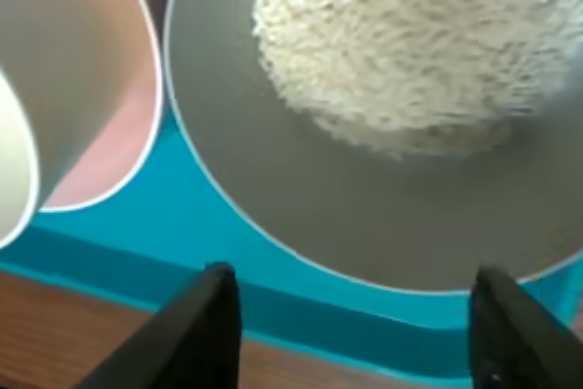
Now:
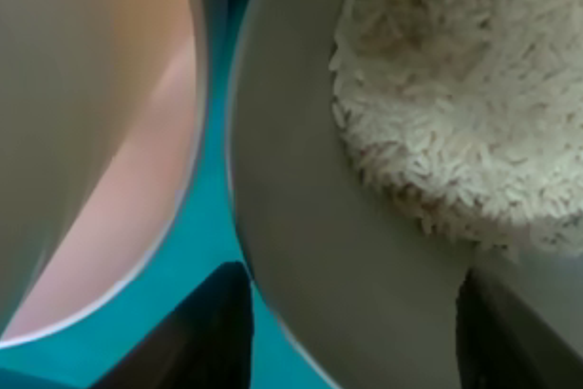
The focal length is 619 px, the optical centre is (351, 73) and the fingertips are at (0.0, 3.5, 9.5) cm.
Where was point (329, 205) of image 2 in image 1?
[264, 118]
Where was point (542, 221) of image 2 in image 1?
[408, 130]
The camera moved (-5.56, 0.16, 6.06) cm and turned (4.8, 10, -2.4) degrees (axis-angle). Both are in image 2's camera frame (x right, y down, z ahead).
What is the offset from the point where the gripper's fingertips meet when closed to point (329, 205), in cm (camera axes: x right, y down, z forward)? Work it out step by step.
Match in image 1: (264, 118)
Lens distortion: small
Corrected for the turn = (264, 118) rotated by (-4.8, -10, 2.4) degrees = (145, 167)
Shift in x = 145 - 329 = -184 px
Pixels from centre = 145 - 351 = -206 px
Depth = (focal length · move right - pixels from centre · move ahead) / shift = (619 · (-5.56) - (-206) · 6.06) / (-184) = (-3441.64 - (-1248.36)) / (-184) = -2193.28 / (-184) = 11.9 cm
Right of the camera = (x - centre x) · depth / focal length = (329 - 351) · 11.9 / 619 = -0.4 cm
Down from the camera = (y - centre y) · depth / focal length = (205 - 73) · 11.9 / 619 = 2.5 cm
Offset = (right, down, depth) - fingertips = (-0.4, 2.5, 11.9) - (0.0, 3.5, 9.5) = (-0.4, -1.0, 2.4) cm
Between the fingers? no
